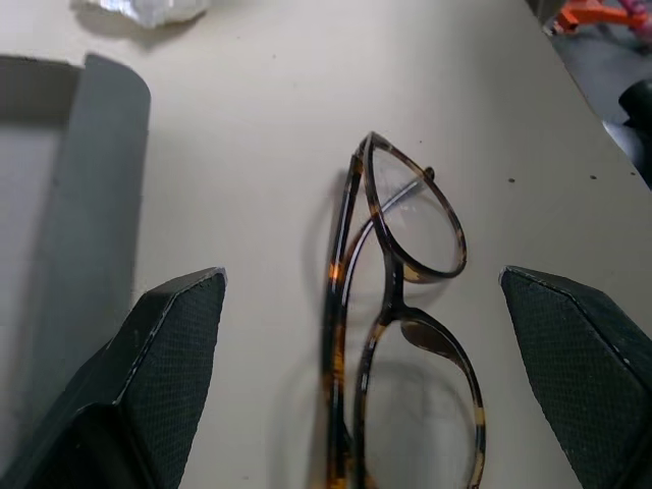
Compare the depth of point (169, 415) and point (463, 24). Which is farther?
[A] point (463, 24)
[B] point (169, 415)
[A]
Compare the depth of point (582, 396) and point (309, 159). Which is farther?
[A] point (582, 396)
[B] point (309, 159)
[B]
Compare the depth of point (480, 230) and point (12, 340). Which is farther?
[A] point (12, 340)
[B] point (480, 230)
[B]
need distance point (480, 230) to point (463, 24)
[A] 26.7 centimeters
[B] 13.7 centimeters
[B]
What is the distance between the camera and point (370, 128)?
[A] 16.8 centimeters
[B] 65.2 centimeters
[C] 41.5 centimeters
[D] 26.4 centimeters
[A]
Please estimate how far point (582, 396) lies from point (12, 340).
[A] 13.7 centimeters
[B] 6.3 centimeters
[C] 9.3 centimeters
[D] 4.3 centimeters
[A]
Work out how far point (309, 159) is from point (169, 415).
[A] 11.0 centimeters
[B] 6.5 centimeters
[A]
